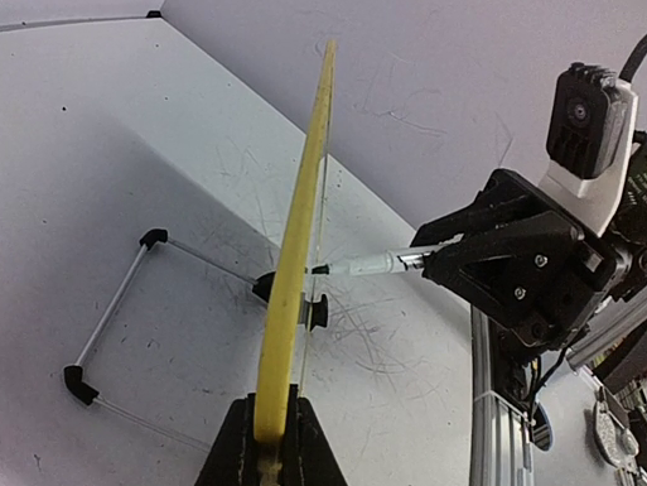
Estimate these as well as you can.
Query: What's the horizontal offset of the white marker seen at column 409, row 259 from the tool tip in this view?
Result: right by 2.3 in
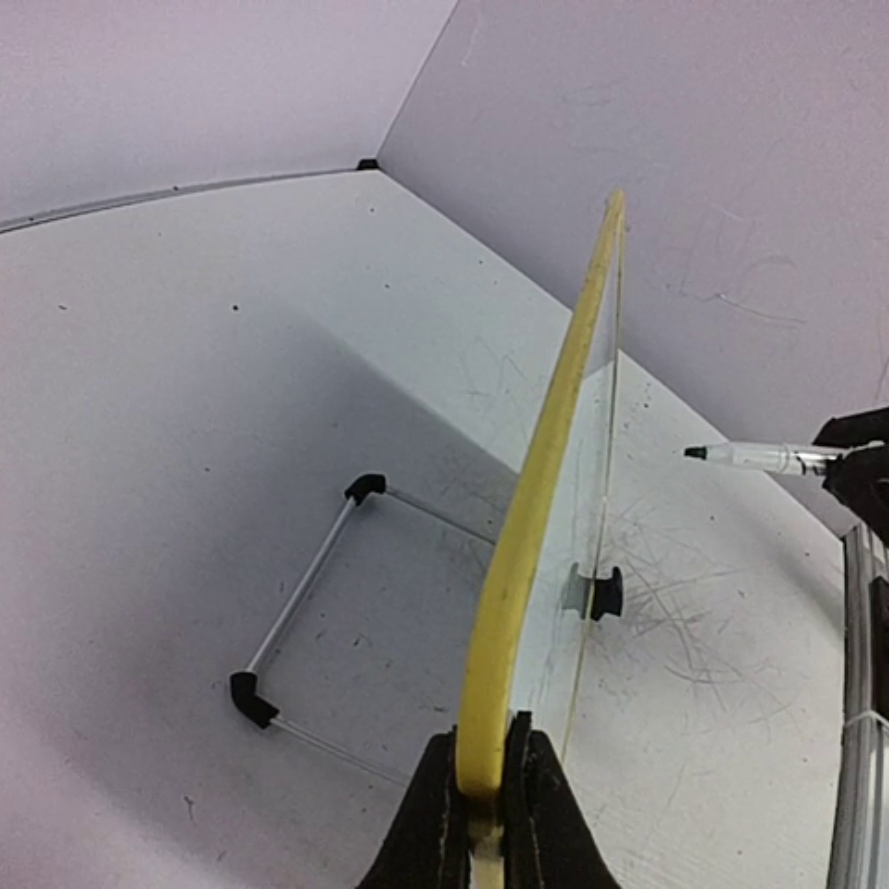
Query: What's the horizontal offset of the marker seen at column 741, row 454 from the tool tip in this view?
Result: right by 3.0 in
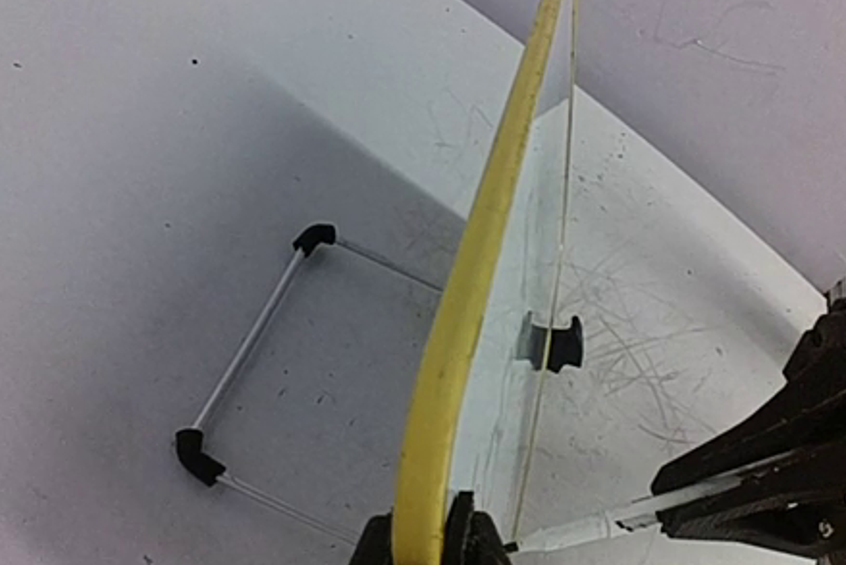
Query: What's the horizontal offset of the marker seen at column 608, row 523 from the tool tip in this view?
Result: right by 2.1 in
